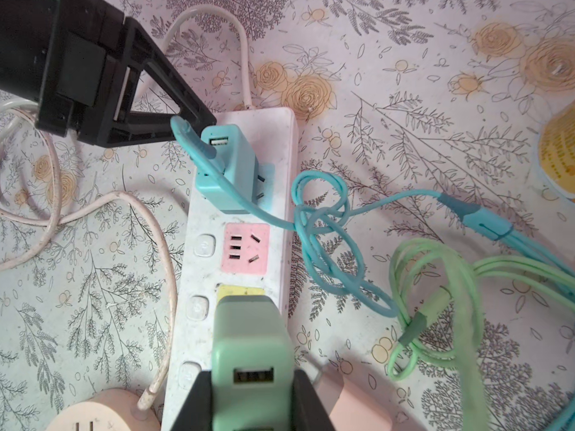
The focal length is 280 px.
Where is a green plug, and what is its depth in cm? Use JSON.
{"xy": [253, 349], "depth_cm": 7.7}
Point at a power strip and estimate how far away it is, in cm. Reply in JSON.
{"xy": [236, 255], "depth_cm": 19.9}
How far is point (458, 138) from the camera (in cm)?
20.2
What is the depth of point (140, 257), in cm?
25.5
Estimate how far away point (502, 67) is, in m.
0.203
